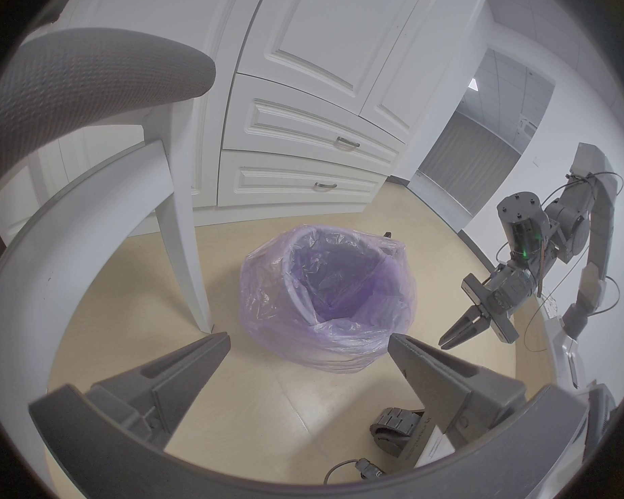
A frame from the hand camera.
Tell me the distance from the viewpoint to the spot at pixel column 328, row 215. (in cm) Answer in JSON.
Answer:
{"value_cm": 85}
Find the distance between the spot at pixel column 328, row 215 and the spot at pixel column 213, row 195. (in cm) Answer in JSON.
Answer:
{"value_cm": 53}
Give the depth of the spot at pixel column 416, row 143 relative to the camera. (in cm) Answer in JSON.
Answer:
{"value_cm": 163}
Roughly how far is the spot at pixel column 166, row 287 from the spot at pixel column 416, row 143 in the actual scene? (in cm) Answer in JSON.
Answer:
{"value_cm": 239}
